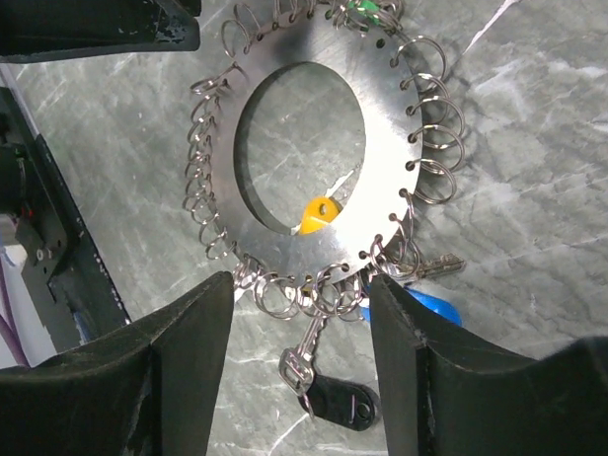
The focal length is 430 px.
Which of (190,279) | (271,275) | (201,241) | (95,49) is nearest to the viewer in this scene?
(95,49)

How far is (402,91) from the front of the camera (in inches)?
7.01

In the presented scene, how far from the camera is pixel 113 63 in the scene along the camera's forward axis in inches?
12.77

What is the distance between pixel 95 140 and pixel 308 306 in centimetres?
23.5

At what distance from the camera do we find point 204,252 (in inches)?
10.87

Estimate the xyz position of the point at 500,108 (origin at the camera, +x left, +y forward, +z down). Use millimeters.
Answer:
(-78, 166, -47)

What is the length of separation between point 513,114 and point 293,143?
10.8 cm

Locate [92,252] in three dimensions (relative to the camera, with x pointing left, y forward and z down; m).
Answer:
(0.175, 0.359, 0.020)

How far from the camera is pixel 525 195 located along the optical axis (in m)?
0.162

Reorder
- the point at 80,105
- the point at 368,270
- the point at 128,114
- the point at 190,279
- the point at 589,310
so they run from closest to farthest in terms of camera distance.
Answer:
1. the point at 589,310
2. the point at 368,270
3. the point at 190,279
4. the point at 128,114
5. the point at 80,105

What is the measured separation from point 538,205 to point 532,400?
13.9 cm

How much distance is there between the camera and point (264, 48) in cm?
22.8

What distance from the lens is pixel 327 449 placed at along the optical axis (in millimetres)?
228

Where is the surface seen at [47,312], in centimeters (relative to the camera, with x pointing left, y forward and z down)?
(24.1, 40.8, 7.9)

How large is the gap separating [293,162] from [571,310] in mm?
144

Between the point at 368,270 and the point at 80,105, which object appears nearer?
the point at 368,270

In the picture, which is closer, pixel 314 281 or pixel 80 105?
pixel 314 281

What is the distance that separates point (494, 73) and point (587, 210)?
6.3 centimetres

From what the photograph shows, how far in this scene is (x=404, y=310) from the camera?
102 mm

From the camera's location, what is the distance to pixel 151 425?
7.5 cm

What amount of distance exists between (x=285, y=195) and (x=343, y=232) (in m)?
0.048

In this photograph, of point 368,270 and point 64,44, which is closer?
point 64,44

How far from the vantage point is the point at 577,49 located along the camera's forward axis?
149 millimetres
